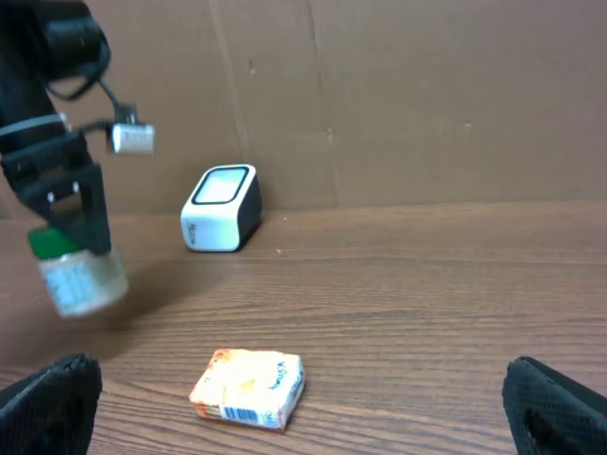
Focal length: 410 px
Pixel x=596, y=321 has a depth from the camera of 34 centimetres.
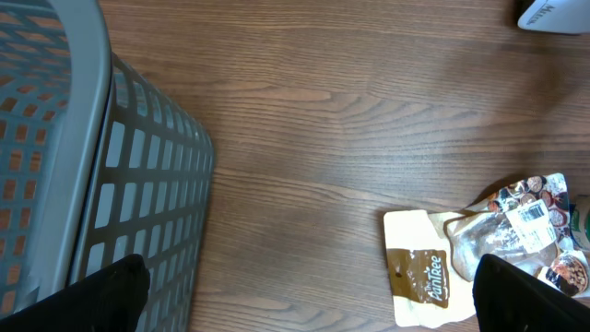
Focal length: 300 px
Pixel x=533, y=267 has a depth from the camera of 34 centimetres.
